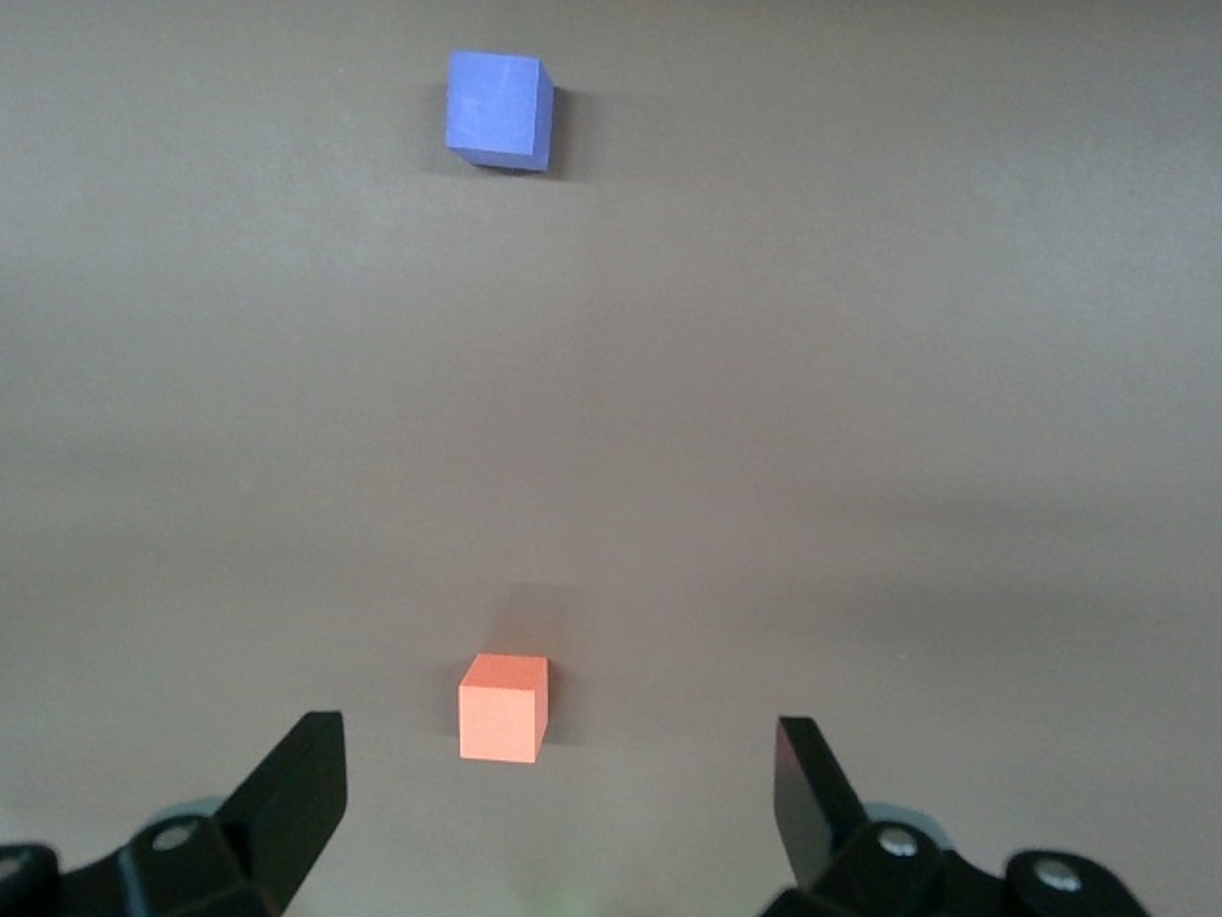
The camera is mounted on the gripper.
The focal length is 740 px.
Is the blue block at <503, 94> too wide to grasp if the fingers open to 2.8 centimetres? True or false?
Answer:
true
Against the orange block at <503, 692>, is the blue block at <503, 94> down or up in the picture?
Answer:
up
